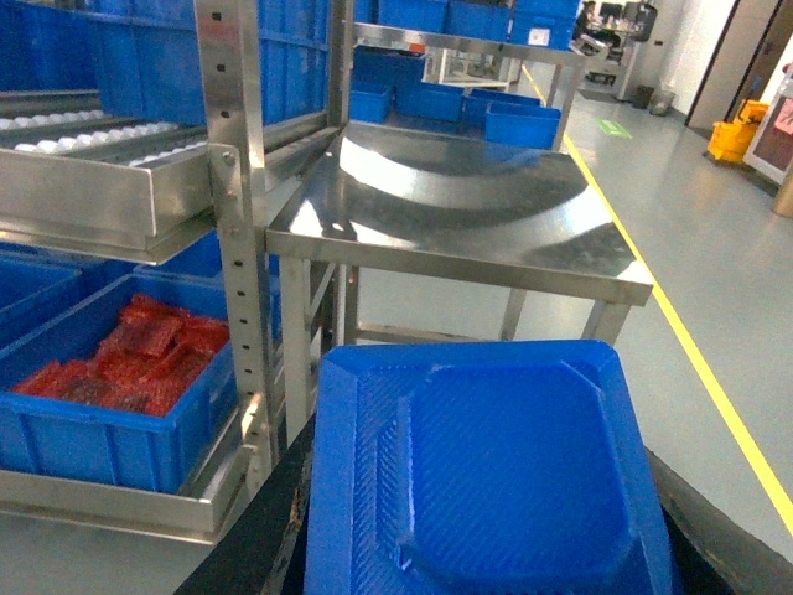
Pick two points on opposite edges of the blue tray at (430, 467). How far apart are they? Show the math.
Real size ≈ 4.5 cm
Edge pixels: (312, 467), (648, 467)
Size in the image = 648 - 312 = 336 px
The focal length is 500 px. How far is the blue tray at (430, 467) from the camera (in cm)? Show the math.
Depth = focal length * real size / size in the image = 500 * 4.5 / 336 = 6.7 cm
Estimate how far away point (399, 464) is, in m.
0.06
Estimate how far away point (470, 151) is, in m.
1.14
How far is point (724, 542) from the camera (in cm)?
6.3
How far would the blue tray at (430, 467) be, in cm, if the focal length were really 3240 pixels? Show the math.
Depth = focal length * real size / size in the image = 3240 * 4.5 / 336 = 43.4 cm
